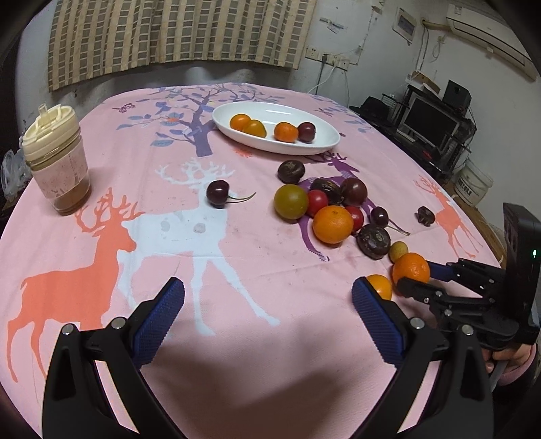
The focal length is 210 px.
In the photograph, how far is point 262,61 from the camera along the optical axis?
2.590 feet

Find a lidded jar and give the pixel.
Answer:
(57, 165)

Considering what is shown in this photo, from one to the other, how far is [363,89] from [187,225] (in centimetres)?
160.0

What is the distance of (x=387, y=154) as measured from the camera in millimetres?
446

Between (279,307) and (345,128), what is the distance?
53.0cm

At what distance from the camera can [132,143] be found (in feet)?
0.926

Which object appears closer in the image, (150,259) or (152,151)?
(150,259)

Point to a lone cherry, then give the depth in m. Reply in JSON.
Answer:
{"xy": [218, 193], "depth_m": 0.214}

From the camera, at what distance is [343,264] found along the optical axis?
0.653 feet

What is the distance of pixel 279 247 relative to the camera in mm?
202

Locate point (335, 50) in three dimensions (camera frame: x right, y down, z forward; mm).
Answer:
(436, -1102, 937)

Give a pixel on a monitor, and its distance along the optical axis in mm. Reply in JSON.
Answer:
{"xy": [429, 122], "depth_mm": 1036}

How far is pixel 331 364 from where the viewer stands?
0.419 ft

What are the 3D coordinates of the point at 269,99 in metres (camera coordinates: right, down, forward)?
(0.007, -0.392, 0.582)

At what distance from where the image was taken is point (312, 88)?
1.031 meters

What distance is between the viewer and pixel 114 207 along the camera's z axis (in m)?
0.188

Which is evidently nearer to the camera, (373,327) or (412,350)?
(412,350)

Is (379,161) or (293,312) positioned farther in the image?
(379,161)

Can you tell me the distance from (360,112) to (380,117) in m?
0.139

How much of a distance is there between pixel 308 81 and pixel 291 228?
126.1 centimetres
